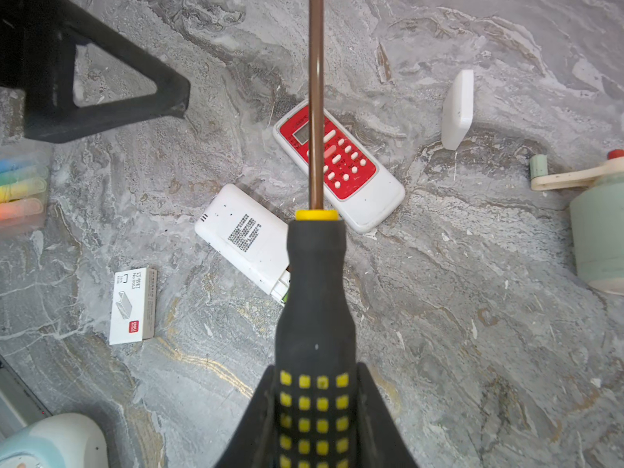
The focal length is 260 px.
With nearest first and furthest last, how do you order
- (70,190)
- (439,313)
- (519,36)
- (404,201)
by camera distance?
(439,313), (404,201), (519,36), (70,190)

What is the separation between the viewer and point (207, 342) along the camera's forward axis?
225 millimetres

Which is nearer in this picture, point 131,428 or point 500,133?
point 131,428

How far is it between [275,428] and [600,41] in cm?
39.8

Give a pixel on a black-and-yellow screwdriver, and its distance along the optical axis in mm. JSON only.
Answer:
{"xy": [313, 303], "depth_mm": 75}

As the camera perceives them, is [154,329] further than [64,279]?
No

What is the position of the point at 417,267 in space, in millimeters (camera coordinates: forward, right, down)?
(217, 87, 26)

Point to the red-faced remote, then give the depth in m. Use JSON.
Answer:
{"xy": [343, 168], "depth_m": 0.231}

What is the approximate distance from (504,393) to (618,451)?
6.8cm

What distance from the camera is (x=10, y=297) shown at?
0.264m

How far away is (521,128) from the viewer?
0.770ft

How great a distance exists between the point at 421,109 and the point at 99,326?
1.166ft

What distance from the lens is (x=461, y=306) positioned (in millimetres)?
205

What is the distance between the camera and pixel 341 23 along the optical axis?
0.295 m

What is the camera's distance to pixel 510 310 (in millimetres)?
200

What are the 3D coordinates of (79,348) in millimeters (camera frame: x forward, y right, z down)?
(240, -209, 96)

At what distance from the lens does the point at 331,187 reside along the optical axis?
0.228 metres

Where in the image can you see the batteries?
(285, 297)

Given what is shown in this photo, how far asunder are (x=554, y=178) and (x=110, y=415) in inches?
15.71

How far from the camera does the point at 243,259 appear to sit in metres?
0.221
